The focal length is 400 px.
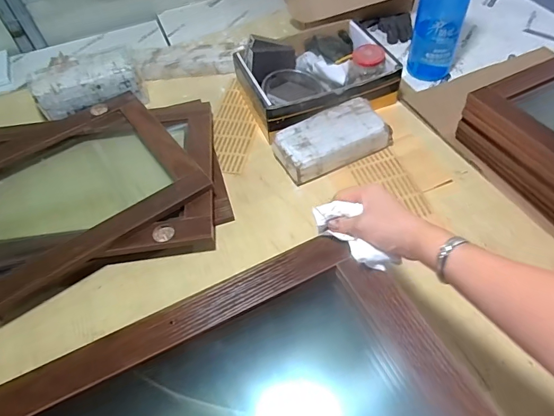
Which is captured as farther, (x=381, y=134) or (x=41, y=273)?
(x=381, y=134)

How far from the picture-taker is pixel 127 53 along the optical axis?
3.081ft

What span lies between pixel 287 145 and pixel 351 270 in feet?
1.180

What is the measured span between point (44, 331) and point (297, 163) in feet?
1.583

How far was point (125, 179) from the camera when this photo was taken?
872 millimetres

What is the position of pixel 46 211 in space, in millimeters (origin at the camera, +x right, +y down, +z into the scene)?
(-436, 7, 785)

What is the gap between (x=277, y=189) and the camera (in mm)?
762

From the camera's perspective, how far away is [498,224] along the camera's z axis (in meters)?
0.680

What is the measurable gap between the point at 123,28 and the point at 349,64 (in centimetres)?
73.8

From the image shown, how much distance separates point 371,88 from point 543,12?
27.87 inches

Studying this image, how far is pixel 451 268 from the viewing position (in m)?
0.376

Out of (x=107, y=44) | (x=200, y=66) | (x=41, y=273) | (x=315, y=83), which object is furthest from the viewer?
(x=107, y=44)

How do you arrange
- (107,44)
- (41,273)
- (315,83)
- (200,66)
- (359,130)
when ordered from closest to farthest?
1. (41,273)
2. (359,130)
3. (315,83)
4. (200,66)
5. (107,44)

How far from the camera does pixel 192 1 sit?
123.4 cm

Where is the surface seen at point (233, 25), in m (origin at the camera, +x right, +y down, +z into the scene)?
(-0.124, -0.531, 1.173)

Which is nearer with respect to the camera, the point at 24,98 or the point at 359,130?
the point at 359,130

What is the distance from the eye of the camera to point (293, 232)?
69.9 centimetres

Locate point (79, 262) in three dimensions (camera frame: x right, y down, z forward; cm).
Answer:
(-32.0, 8.8, 67.1)

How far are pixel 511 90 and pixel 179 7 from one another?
0.961 m

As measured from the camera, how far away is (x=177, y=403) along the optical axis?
816mm

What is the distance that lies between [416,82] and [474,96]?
266mm

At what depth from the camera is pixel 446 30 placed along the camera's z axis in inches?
33.88
